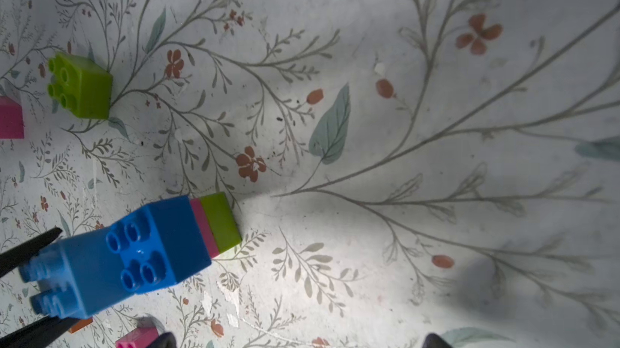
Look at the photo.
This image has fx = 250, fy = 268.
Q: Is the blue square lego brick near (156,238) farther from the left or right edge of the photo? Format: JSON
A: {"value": "right"}
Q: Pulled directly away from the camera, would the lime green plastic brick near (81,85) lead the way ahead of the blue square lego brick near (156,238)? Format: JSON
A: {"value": "yes"}
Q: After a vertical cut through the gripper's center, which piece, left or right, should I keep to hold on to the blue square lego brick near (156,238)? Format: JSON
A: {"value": "left"}
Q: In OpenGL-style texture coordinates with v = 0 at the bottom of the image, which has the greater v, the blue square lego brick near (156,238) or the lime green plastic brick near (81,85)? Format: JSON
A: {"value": "the lime green plastic brick"}
